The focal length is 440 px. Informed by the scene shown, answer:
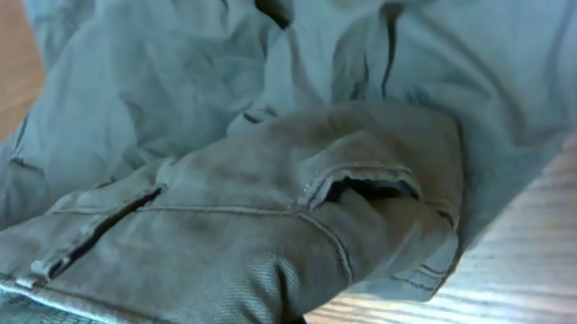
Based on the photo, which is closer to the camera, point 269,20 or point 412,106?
point 412,106

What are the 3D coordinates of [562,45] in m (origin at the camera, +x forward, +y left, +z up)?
(0.243, -0.148, 0.064)

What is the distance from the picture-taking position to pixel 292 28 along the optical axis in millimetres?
303

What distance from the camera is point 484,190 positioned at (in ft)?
0.898

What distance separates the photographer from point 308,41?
0.298m

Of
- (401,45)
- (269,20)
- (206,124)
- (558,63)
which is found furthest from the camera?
(206,124)

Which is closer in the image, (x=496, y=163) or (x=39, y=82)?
(x=496, y=163)

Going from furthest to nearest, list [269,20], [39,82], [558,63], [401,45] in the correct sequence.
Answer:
[39,82] > [269,20] > [401,45] > [558,63]

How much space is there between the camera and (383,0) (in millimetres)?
270

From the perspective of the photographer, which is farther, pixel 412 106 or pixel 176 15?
pixel 176 15

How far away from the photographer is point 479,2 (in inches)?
10.10

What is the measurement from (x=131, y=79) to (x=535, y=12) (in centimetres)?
29.9

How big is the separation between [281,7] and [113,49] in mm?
154

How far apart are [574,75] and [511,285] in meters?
0.131

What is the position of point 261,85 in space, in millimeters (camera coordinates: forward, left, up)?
(330, 21, 58)

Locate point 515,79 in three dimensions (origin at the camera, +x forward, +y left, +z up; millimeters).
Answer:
(255, -129, 47)

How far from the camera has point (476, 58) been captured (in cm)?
26.2

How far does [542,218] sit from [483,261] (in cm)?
4.5

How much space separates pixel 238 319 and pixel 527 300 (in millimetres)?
263

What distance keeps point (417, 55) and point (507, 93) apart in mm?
56

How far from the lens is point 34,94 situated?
50.6cm

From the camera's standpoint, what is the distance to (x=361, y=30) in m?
0.280

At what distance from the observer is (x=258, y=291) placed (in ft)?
0.280
